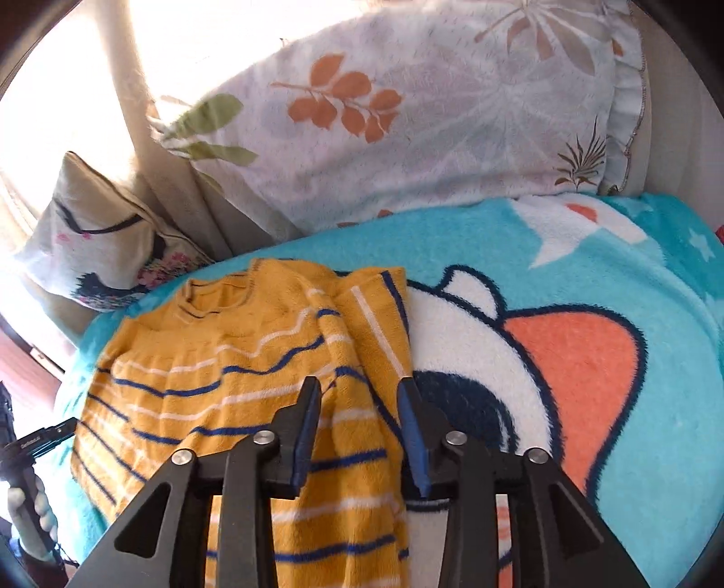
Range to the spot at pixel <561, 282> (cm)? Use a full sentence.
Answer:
From where the picture was taken, the spot at pixel <561, 282> is about 16.6 cm away.
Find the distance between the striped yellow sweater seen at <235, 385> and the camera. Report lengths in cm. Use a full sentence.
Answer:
The range from the camera to the striped yellow sweater seen at <235, 385> is 15.5 cm.
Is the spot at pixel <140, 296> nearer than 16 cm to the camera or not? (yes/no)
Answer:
No.
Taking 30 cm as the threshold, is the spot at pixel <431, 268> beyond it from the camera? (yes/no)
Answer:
No.
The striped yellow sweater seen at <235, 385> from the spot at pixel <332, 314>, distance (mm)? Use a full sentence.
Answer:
Between the striped yellow sweater seen at <235, 385> and the spot at pixel <332, 314>, the distance is 74 mm.
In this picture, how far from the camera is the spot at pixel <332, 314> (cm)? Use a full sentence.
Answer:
The estimated depth of the spot at pixel <332, 314> from the camera is 16.2 cm.
